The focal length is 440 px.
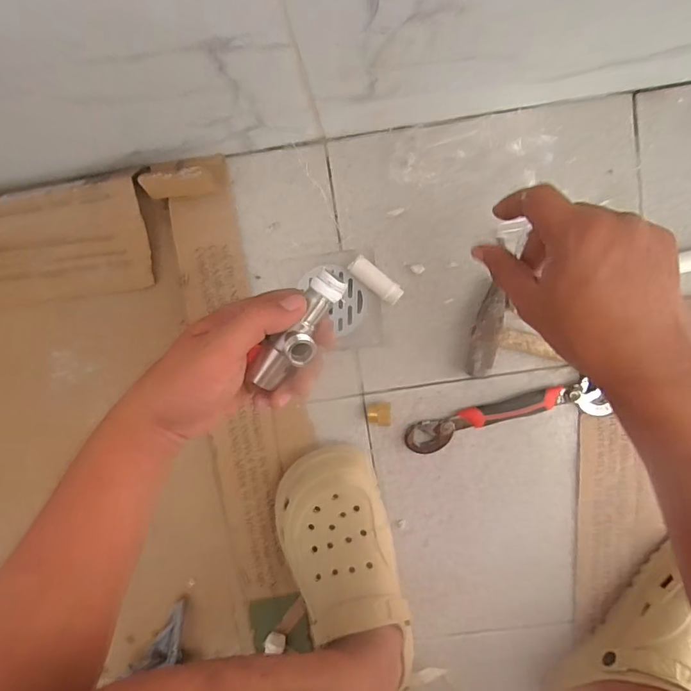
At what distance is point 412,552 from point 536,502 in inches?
5.87

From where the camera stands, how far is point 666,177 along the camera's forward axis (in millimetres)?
432

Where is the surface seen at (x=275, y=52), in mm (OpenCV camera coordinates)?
(-42, -176, 265)

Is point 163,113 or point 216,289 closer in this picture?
point 163,113

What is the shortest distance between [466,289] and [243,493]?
0.33 m

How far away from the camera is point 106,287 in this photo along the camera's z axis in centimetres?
45.7

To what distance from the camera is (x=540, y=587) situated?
50.3 cm

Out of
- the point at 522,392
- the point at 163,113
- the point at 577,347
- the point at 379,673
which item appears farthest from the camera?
the point at 522,392

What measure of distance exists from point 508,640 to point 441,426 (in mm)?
277

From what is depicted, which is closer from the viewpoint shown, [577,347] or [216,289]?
[577,347]

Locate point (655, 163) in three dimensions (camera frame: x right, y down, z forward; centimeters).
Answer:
(30.0, -17.6, 42.8)

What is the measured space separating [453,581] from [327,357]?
298 mm

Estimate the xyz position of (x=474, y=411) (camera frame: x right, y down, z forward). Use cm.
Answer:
(13.6, 7.0, 46.9)

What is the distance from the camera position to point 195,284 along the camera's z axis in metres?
0.46

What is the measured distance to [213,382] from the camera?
263 millimetres

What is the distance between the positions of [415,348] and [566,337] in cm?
21.8

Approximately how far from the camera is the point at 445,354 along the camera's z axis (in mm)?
470

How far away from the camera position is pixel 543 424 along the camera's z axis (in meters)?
0.48

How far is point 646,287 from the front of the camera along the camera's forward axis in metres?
0.24

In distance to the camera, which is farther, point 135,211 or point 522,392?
point 522,392

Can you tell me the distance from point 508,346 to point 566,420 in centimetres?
10.9

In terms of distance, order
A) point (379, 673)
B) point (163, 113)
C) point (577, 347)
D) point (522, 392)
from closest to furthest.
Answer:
point (577, 347), point (163, 113), point (379, 673), point (522, 392)

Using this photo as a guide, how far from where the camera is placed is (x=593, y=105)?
42.3 cm
